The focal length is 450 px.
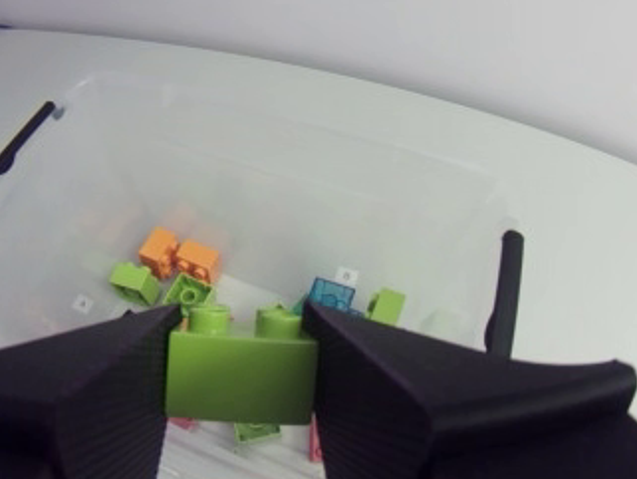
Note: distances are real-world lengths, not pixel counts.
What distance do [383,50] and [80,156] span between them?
0.381 metres

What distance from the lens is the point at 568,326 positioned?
0.374m

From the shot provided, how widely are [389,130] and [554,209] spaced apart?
0.673ft

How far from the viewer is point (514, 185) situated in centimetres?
45.7

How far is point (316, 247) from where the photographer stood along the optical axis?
0.314 m

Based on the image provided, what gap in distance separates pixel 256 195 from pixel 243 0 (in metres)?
0.335

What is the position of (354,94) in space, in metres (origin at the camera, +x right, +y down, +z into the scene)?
(0.045, -0.170, 0.517)

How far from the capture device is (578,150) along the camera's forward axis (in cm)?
49.6

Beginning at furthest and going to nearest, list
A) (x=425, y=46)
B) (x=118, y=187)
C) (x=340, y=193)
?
(x=425, y=46)
(x=118, y=187)
(x=340, y=193)

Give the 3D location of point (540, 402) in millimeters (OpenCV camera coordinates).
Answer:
(25, 18, 44)

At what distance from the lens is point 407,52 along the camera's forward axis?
500 millimetres

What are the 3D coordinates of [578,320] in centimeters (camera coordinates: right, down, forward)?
(25.1, 8.2, 37.7)

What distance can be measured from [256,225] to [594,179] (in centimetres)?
41.5

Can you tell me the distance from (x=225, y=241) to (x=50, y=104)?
166 mm

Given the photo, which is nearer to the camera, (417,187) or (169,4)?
(417,187)

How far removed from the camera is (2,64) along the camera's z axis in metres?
0.541

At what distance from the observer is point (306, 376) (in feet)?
0.304

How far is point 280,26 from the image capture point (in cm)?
51.5

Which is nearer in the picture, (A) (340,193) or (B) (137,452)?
(B) (137,452)

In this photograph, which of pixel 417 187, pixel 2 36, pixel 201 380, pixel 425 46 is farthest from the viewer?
pixel 2 36

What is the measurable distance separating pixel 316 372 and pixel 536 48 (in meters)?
0.491

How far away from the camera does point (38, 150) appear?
23.2cm
